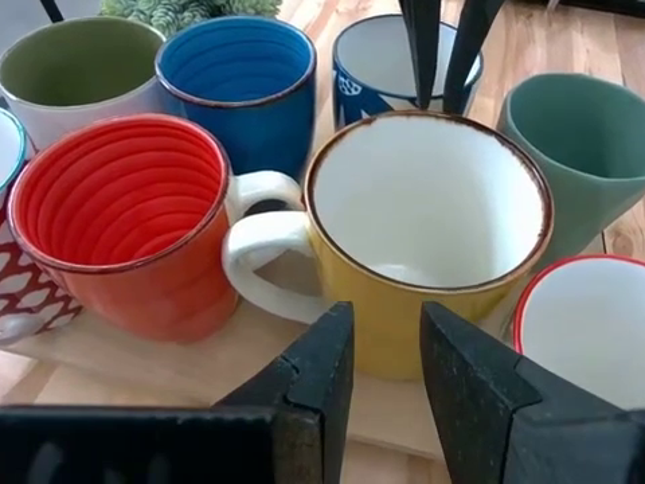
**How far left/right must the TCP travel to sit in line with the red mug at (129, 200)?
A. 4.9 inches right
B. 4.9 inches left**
B. 4.9 inches left

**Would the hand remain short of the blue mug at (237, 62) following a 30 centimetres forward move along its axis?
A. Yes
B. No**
B. No

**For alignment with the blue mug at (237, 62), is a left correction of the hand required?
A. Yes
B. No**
A. Yes

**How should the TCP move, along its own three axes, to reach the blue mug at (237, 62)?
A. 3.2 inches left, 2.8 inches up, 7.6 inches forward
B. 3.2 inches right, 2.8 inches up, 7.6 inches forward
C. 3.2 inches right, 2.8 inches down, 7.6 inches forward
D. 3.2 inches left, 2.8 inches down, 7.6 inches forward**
A. 3.2 inches left, 2.8 inches up, 7.6 inches forward

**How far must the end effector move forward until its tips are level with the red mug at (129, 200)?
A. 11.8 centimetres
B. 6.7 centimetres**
A. 11.8 centimetres

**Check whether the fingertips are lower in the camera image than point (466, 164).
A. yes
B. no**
A. yes

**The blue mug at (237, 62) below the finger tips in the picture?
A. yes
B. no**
B. no

